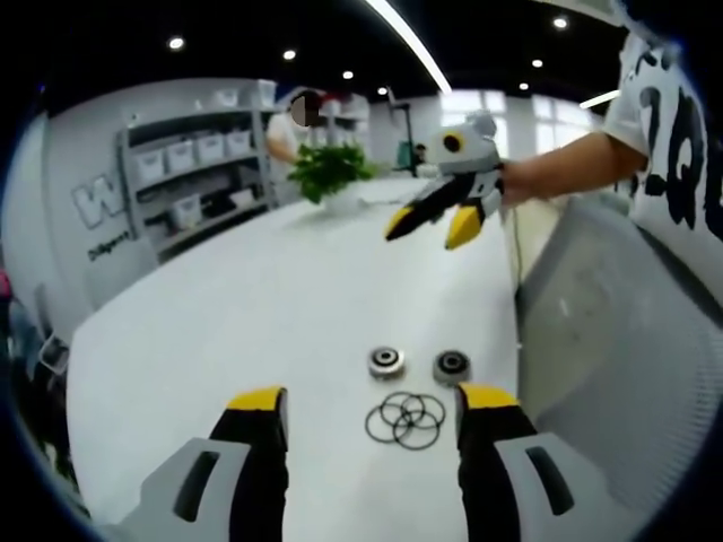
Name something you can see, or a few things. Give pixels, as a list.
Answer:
- rings (407, 419)

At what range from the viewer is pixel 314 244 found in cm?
66.8

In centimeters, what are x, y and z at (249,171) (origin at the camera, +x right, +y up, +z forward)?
(-147.8, 132.3, 253.1)

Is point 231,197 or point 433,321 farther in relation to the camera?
point 231,197

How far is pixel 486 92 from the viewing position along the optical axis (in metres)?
3.381

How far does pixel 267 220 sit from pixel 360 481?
115.3cm

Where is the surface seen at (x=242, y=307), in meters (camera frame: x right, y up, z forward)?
(-0.238, -0.058, 0.410)

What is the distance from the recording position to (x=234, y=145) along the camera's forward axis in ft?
5.956

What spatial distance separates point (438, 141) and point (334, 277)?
31.6cm

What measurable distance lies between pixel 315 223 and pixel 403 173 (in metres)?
1.603

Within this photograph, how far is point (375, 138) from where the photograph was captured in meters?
4.645

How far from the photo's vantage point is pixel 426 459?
0.159 metres

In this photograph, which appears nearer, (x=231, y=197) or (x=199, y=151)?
(x=199, y=151)

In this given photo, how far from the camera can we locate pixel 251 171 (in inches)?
100.59

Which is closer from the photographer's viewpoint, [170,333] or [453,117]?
[170,333]

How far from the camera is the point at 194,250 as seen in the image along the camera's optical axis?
86.4 centimetres

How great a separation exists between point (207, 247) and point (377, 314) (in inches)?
34.64

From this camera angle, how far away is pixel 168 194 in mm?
1781
